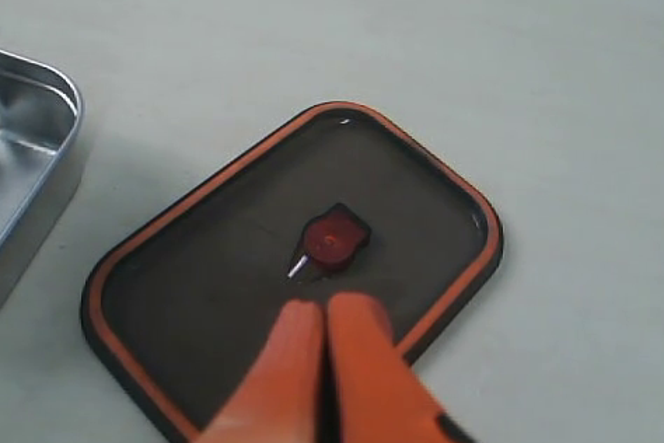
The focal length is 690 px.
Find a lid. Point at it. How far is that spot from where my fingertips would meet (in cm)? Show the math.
Where the fingertips would meet: pixel (332, 360), depth ≈ 12.0 cm
Lid: pixel (335, 205), depth ≈ 40.5 cm
Ahead = object depth - fingertip depth = 40.5 - 12.0 = 28.5 cm
Right of the fingertips ≈ 0.6 cm
Down from the fingertips ≈ -1.0 cm
Total distance = √(ahead² + right² + down²) = √(28.5² + 0.6² + (-1.0)²) = 28.5 cm
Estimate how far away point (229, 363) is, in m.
0.348
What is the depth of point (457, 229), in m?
0.409
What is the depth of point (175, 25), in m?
0.487
